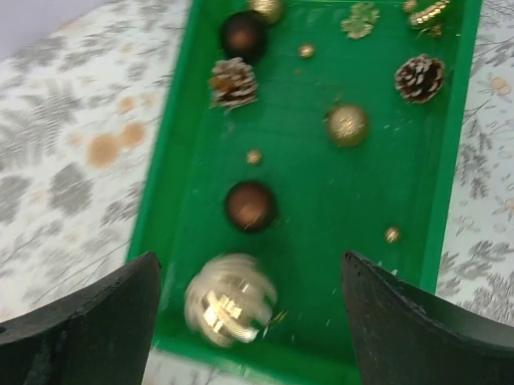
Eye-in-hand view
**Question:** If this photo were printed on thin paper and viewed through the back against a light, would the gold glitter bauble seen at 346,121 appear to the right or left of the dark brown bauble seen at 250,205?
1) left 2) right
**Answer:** 1) left

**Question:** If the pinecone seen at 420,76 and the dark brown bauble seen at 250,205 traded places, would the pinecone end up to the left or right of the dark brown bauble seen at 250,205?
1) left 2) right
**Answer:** 1) left

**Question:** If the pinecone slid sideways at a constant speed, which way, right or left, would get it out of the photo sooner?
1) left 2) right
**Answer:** 2) right

